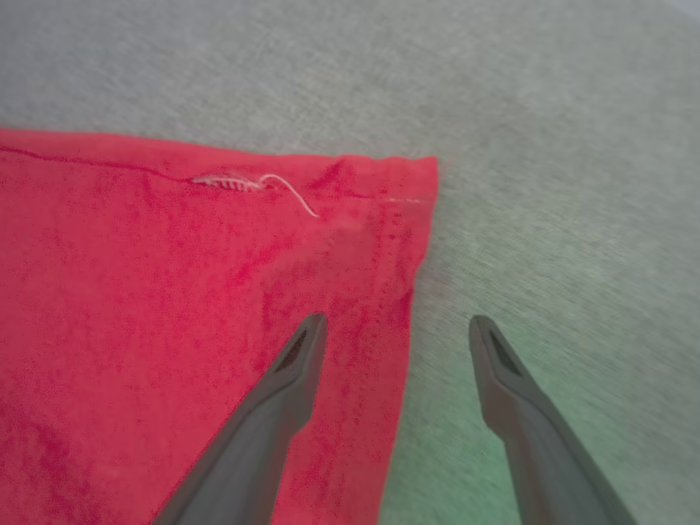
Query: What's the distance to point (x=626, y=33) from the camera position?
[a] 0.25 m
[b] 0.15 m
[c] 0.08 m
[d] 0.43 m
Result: b
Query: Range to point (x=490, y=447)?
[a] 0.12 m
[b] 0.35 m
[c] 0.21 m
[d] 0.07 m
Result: a
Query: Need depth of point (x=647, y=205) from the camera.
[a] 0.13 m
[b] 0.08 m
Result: a
